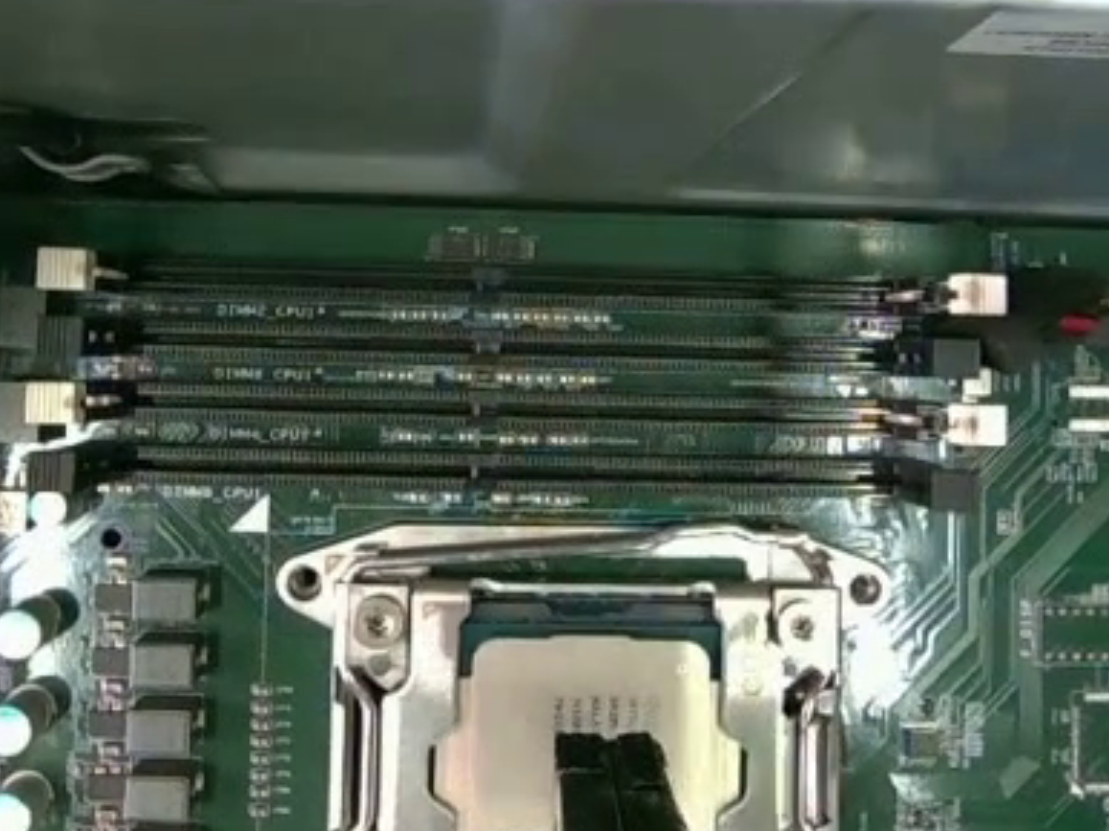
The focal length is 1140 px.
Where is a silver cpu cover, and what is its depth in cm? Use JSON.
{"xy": [463, 665], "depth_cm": 18.2}
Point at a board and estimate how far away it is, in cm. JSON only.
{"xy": [1096, 662], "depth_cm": 19.4}
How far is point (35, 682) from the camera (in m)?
0.184
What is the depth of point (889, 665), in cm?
19.2
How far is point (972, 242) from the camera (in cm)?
19.6
